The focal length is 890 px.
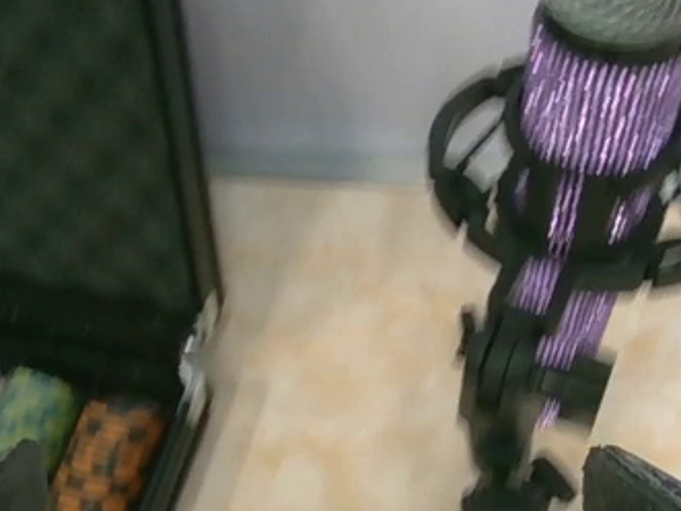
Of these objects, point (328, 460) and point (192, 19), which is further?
point (192, 19)

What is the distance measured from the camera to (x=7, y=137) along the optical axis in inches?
15.46

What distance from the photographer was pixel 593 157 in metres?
0.238

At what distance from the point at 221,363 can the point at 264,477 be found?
6.5 centimetres

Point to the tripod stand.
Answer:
(515, 390)

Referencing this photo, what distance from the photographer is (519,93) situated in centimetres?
25.1

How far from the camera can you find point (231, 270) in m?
0.475

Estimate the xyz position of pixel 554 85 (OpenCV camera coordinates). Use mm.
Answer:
(54, -43, 231)

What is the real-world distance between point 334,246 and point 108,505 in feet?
0.582

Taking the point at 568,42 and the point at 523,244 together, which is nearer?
the point at 568,42

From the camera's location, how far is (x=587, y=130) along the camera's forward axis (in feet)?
0.768

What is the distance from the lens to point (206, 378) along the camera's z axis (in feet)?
1.449

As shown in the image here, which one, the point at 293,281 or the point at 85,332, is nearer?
the point at 85,332

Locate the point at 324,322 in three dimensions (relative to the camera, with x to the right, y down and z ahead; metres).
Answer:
(-0.008, 0.034, 0.448)

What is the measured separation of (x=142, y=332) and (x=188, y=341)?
0.96 inches

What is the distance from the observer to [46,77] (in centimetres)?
36.6

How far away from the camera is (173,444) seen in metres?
0.389

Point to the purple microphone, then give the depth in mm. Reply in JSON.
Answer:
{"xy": [577, 174], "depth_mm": 241}

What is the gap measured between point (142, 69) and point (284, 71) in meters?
0.145
